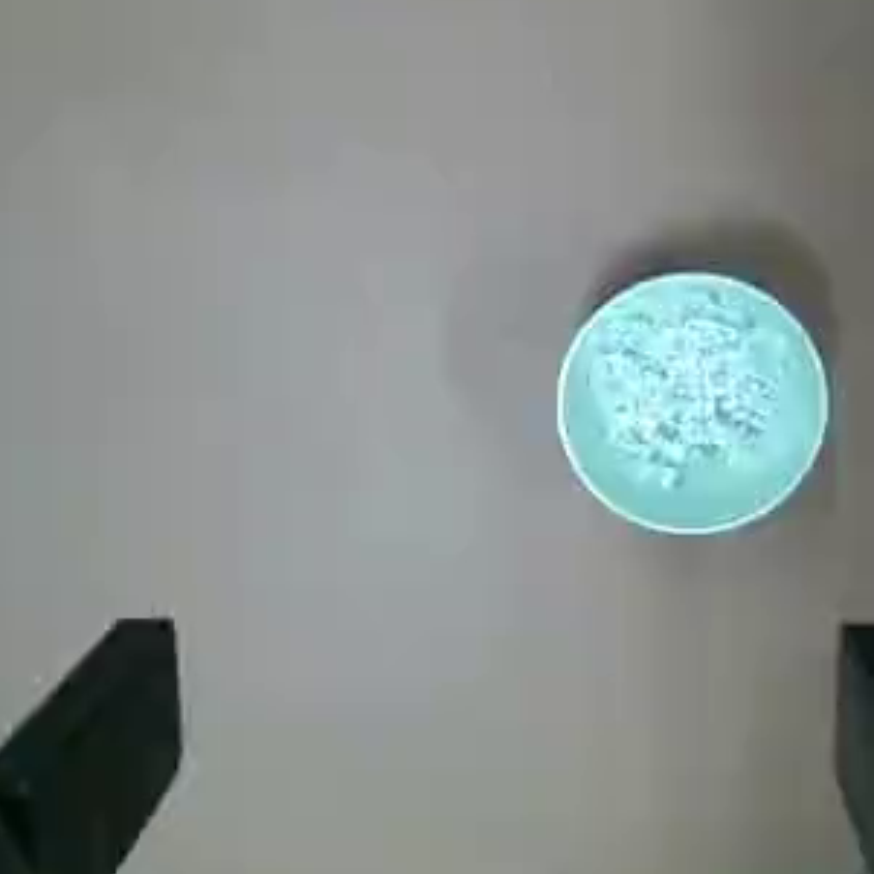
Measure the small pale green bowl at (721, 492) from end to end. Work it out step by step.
Physical size ≈ 13.6 cm
Edge pixels: (558, 403), (828, 403)
Size in pixels = 828 - 558 = 270 px
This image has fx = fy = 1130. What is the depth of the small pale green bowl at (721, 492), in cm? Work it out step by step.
Depth = focal length * physical size / size in pixels = 1130 * 13.6 / 270 = 56.9 cm
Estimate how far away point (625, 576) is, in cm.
63.4
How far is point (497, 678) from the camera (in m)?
0.65
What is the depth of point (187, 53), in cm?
59.8
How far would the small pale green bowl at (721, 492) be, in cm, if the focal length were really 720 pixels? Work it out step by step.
Depth = focal length * physical size / size in pixels = 720 * 13.6 / 270 = 36.3 cm
